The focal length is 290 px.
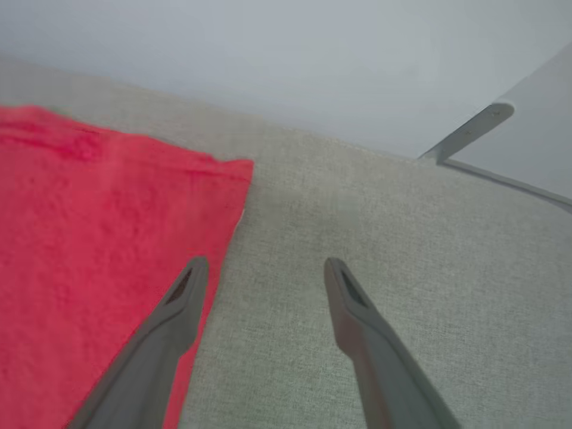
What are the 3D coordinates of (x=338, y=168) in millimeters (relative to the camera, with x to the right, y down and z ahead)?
(39, -34, 225)

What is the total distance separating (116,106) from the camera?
0.212 meters

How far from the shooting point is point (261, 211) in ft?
0.658

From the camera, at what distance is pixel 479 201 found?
0.788 feet

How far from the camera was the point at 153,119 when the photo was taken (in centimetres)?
21.3

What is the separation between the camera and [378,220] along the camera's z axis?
0.707ft

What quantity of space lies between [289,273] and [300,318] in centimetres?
2.9

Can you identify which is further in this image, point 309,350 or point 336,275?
point 309,350

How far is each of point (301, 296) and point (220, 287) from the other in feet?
0.169

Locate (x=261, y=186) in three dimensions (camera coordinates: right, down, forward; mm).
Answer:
(-17, -20, 208)

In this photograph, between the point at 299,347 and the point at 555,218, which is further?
the point at 555,218

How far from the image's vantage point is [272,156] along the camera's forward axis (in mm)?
219

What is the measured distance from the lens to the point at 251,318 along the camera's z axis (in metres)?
0.175

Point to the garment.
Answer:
(30, 251)

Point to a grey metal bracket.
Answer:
[469, 132]

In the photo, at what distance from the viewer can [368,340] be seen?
75 millimetres

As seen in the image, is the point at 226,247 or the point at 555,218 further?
the point at 555,218

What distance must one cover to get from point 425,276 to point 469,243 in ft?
0.155

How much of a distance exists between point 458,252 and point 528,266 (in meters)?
0.061
